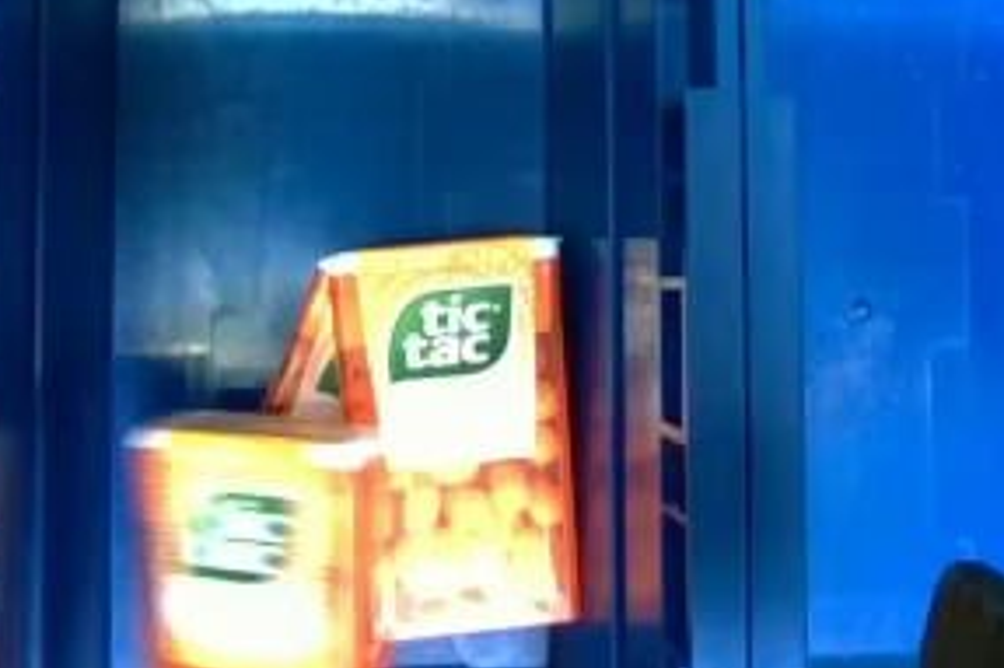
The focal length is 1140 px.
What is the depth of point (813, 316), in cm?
21.5
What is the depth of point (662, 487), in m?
0.14
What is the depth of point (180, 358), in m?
0.20
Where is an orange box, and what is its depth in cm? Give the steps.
Location: (260, 487)
Opposite edges: (152, 626), (372, 621)
Size in the image = √((372 - 152)² + (626 - 621)²) = 220 px
True size ≈ 3.3 cm
Depth = focal length · true size / size in the image = 1140 · 3.3 / 220 = 17.1 cm
